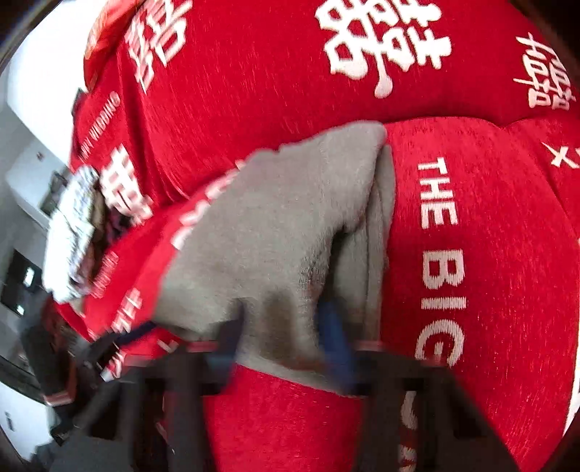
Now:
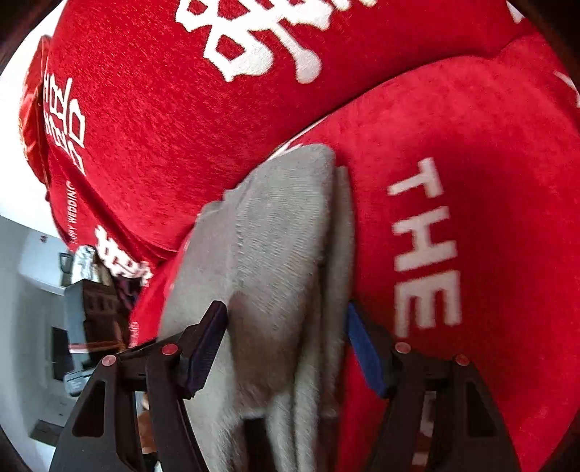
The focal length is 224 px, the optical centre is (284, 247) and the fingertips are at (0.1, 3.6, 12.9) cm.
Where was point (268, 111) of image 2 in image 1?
[345, 102]
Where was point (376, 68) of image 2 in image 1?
[424, 106]
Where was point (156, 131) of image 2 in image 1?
[253, 77]
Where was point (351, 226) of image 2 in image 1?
[390, 182]
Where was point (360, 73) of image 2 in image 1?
[413, 105]
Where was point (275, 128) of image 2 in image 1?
[342, 116]
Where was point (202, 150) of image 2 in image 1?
[282, 107]
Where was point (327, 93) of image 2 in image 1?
[388, 109]
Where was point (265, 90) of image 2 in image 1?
[351, 89]
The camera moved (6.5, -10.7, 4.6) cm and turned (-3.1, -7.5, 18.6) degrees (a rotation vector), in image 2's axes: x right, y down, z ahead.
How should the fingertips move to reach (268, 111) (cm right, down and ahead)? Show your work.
Match in image 1: (345, 102)
Lens distortion: too large to triangulate
Depth by eye: about 20.2 cm
Right of the camera: about -1.6 cm
Down from the camera: about -14.2 cm
From the fingertips = (right, down, depth) - fingertips = (-1.6, -14.2, 20.2) - (0.1, 3.6, 12.9) = (-1.7, -17.8, 7.3) cm
Between the fingers? no
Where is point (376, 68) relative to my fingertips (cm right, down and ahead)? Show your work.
Match in image 1: (424, 106)
Lens distortion: too large to triangulate
Depth by eye: about 14.9 cm
Right of the camera: about 8.8 cm
Down from the camera: about -17.1 cm
From the fingertips = (right, down, depth) - fingertips = (8.8, -17.1, 14.9) - (0.1, 3.6, 12.9) = (8.7, -20.7, 2.0) cm
Between the fingers? no
